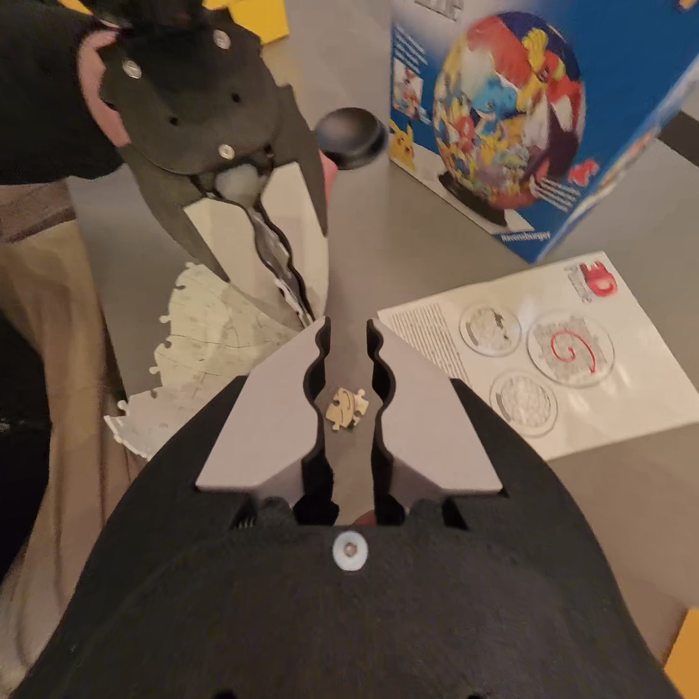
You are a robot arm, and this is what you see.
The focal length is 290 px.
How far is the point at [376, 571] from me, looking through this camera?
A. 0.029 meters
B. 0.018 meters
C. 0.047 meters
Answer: C.
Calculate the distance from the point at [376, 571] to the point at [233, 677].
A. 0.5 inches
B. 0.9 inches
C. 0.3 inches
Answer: B.
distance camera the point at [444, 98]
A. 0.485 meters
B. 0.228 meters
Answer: B.
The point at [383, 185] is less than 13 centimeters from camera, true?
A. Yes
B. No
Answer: B.
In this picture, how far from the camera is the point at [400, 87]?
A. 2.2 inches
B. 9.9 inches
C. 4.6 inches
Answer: B.
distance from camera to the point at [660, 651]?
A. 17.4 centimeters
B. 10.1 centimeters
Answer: A.
